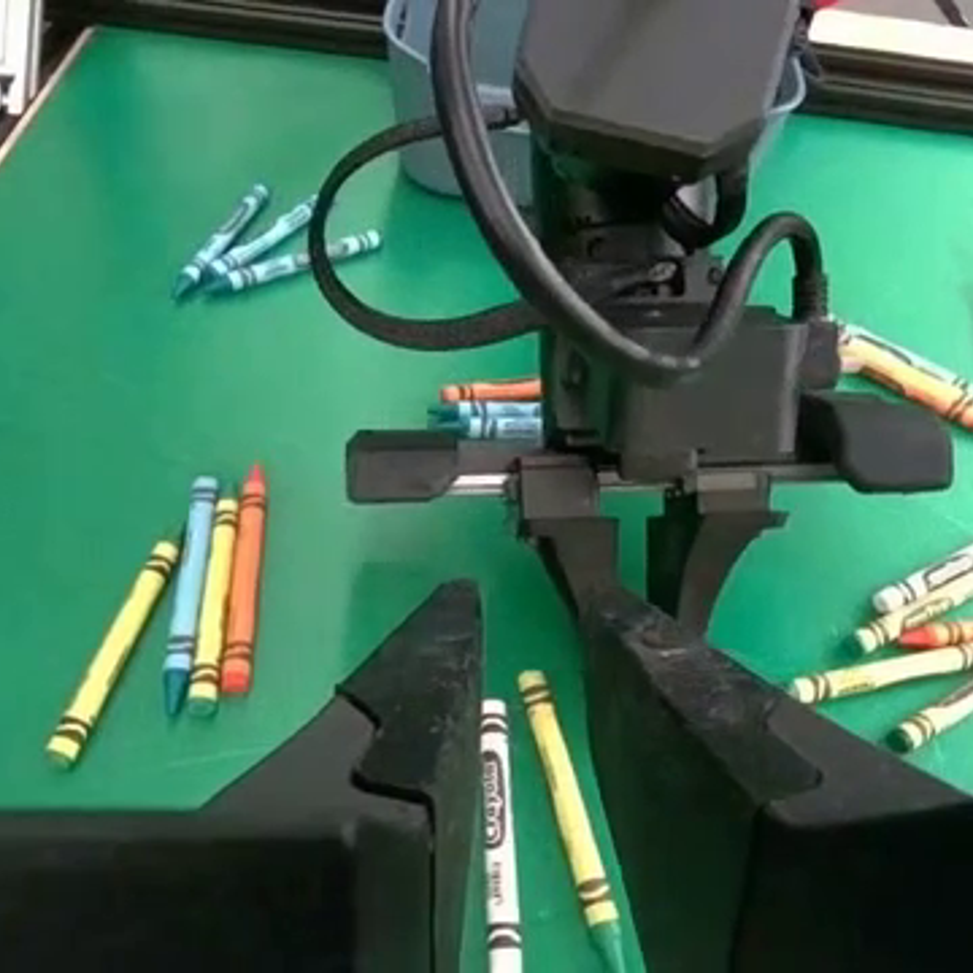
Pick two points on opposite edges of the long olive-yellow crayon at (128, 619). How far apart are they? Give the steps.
Actual span ≈ 7.8 cm
Edge pixels: (57, 761), (168, 542)
Apparent span = sqrt((168 - 57)^2 + (761 - 542)^2) = 246 px
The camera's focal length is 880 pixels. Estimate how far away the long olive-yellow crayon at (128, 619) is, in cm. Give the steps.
Depth = focal length * actual span / apparent span = 880 * 7.8 / 246 = 27.9 cm
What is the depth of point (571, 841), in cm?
25.4
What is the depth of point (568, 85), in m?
0.192
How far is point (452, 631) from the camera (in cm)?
8.9
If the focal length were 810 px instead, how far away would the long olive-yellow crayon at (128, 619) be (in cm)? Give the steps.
Depth = focal length * actual span / apparent span = 810 * 7.8 / 246 = 25.7 cm
